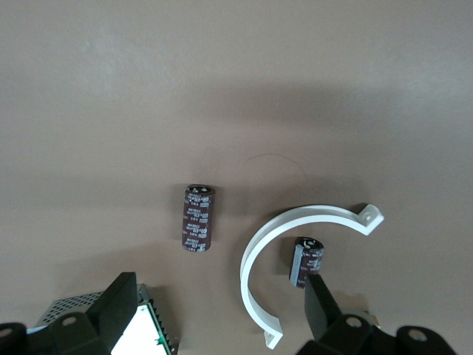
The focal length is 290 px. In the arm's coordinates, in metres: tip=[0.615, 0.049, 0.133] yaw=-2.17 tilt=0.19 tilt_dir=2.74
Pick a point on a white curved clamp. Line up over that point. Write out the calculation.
White curved clamp: at (255, 244)
Where the gripper would land: (223, 204)
Gap right in the image ≈ 0.030 m
Gap up in the image ≈ -0.037 m
Image right, in the arm's axes = (cos(yaw), sin(yaw)) = (cos(-2.17), sin(-2.17)) = (-0.564, -0.826)
Image up, in the arm's axes = (-sin(yaw), cos(yaw)) = (0.826, -0.564)
Move = gap right × image right + gap up × image up = 0.030 × (-0.564, -0.826) + (-0.037) × (0.826, -0.564) = (-0.047, -0.004) m
New position = tip + move = (0.615, 0.049) + (-0.047, -0.004) = (0.568, 0.045) m
Length of the move = √((-0.047)² + (-0.004)²) = 0.047 m
Lined up already (within 0.02 m)? 0.047 ≥ 0.02, so no
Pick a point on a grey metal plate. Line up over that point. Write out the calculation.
Grey metal plate: at (141, 329)
Where the gripper would land: (223, 204)
Gap right in the image ≈ -0.090 m
Gap up in the image ≈ -0.122 m
Image right, in the arm's axes = (cos(yaw), sin(yaw)) = (cos(-2.17), sin(-2.17)) = (-0.564, -0.826)
Image up, in the arm's axes = (-sin(yaw), cos(yaw)) = (0.826, -0.564)
Move = gap right × image right + gap up × image up = -0.090 × (-0.564, -0.826) + (-0.122) × (0.826, -0.564) = (-0.050, 0.143) m
New position = tip + move = (0.615, 0.049) + (-0.050, 0.143) = (0.565, 0.192) m
Length of the move = √((-0.050)² + 0.143²) = 0.151 m
Lined up already (within 0.02 m)? 0.151 ≥ 0.02, so no
